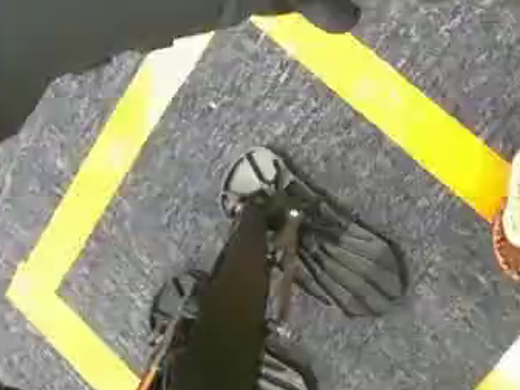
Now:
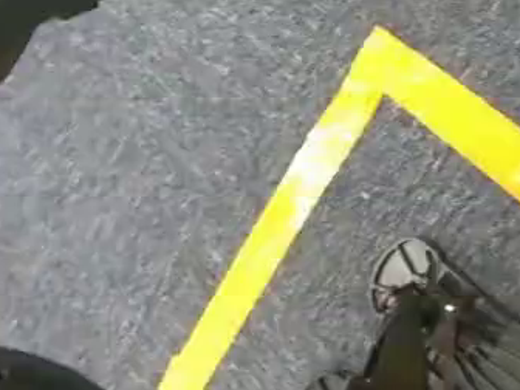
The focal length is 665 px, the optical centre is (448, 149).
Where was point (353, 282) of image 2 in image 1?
[204, 188]
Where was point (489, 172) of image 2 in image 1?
[333, 85]
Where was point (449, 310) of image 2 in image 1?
[293, 215]
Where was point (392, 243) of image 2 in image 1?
[240, 152]
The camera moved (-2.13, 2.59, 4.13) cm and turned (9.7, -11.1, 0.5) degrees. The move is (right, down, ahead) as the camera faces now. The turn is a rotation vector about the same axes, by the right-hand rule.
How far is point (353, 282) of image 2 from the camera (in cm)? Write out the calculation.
Match in image 1: (204, 188)
Lens distortion: small
Corrected for the turn = (204, 188) rotated by (-9.7, 11.1, -0.5) degrees = (339, 300)
Parallax in y = 300 - 282 = 18 px
Pixels from centre = 300 - 149 = 151 px
Depth = (focal length * move down - pixels from centre * move ahead) / parallax = (665 * 2.59 - 151 * 4.13) / 18 = (1722.35 - 623.63) / 18 = 1098.72 / 18 = 61.0 cm
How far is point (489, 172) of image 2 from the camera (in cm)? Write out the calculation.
Match in image 1: (333, 85)
Lens distortion: small
Corrected for the turn = (333, 85) rotated by (-9.7, 11.1, -0.5) degrees = (463, 199)
Parallax in y = 199 - 172 = 27 px
Pixels from centre = 199 - 149 = 50 px
Depth = (focal length * move down - pixels from centre * move ahead) / parallax = (665 * 2.59 - 50 * 4.13) / 27 = (1722.35 - 206.5) / 27 = 1515.85 / 27 = 56.1 cm
